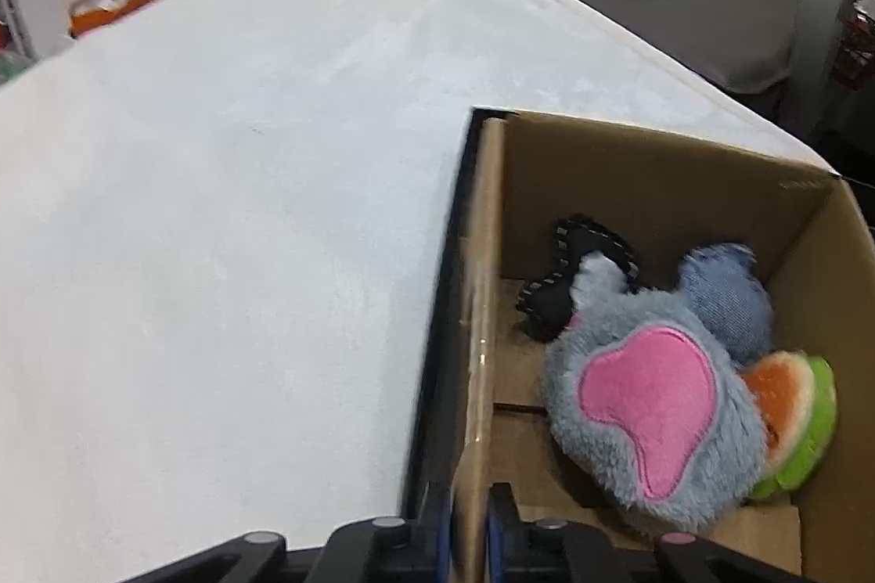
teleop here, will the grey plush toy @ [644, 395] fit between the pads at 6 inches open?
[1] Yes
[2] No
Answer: [1]
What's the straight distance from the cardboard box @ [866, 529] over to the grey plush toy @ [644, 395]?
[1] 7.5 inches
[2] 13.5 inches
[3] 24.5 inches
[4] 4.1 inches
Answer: [4]
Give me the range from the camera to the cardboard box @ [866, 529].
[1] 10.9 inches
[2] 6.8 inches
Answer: [2]
